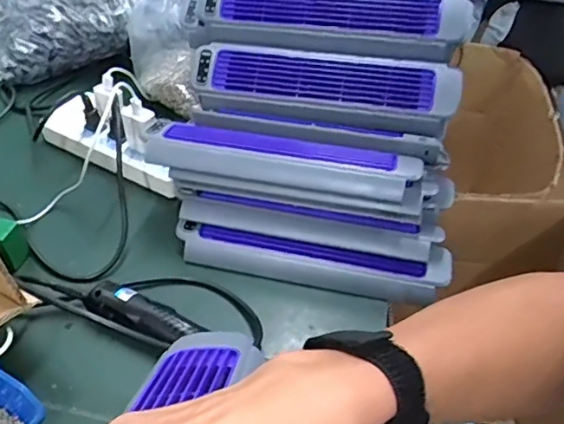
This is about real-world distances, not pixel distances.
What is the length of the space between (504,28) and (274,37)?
46.13 inches

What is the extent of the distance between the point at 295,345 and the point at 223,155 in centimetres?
21.3

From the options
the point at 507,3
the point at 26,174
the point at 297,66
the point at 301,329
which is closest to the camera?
the point at 301,329

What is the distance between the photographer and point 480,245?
1.169 m

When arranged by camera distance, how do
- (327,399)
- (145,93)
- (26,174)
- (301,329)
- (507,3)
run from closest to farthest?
(327,399)
(301,329)
(26,174)
(145,93)
(507,3)

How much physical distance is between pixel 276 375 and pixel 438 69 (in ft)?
1.579

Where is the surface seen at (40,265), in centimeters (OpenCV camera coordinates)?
(-27.1, 6.0, 62.3)

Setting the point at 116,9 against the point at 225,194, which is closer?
the point at 225,194

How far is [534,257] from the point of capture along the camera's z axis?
1091mm

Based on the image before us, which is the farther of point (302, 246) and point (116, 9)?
point (116, 9)

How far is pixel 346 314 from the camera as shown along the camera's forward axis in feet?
1.939

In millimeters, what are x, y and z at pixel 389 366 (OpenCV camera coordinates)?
(47, 68, 247)

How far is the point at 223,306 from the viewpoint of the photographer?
59.4 centimetres

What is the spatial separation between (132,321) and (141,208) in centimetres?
21.0

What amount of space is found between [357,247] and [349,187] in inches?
2.71

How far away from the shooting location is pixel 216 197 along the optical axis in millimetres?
624

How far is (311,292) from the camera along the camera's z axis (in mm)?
615

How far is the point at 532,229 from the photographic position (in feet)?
3.574

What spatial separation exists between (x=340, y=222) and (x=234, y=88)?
0.203 m

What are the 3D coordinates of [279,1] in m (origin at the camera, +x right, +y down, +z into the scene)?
(-0.003, -0.253, 0.683)

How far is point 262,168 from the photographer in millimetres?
605

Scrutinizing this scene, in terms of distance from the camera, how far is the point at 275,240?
2.033 ft

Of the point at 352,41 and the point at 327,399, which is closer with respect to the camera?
the point at 327,399
